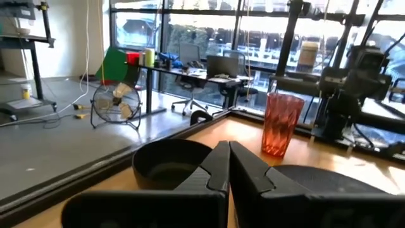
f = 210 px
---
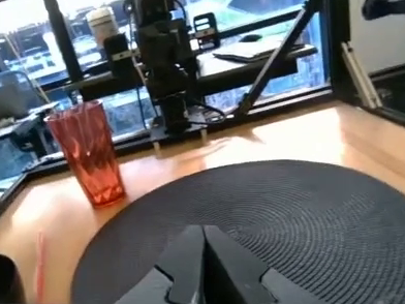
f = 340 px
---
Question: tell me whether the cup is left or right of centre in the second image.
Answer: left

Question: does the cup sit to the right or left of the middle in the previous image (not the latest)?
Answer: right

